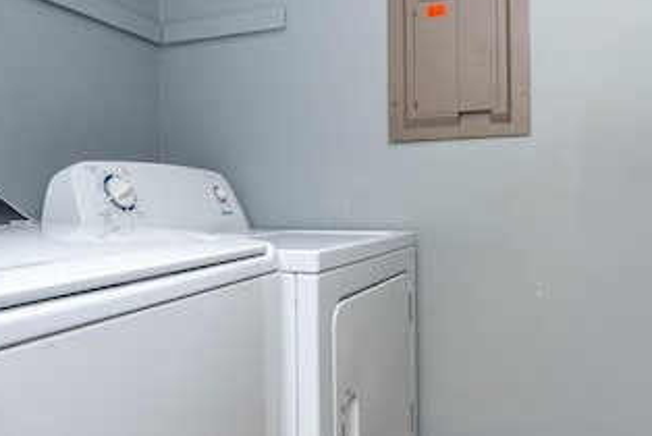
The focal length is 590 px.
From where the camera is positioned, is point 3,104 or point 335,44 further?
point 335,44

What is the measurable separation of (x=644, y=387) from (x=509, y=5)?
3.56 ft

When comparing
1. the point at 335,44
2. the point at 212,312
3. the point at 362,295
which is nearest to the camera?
the point at 212,312

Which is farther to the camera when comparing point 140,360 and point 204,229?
point 204,229

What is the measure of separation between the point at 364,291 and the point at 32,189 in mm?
953

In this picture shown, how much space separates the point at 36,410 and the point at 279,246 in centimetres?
72

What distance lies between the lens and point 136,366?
26.4 inches

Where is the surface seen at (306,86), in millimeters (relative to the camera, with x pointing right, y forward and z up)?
(-71, 1925, 433)

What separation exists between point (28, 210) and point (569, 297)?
1496 mm

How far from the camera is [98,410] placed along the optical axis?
616 mm

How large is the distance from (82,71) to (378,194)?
3.23 ft

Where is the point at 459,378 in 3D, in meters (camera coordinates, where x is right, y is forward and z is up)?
(0.38, 1.80, -0.46)

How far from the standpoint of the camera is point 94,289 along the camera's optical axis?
630 millimetres

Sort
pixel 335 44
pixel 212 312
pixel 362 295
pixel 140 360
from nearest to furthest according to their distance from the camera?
pixel 140 360 → pixel 212 312 → pixel 362 295 → pixel 335 44

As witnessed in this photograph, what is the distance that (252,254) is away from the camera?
969 mm

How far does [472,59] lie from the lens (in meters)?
1.75

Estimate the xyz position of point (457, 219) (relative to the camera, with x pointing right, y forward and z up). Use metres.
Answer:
(0.38, 1.79, 0.00)

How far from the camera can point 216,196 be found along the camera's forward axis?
181cm

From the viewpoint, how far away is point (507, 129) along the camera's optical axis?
1731mm

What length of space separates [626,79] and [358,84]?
728mm

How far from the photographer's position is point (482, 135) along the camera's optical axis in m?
1.76

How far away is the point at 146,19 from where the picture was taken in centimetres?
199

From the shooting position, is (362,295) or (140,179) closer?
(362,295)
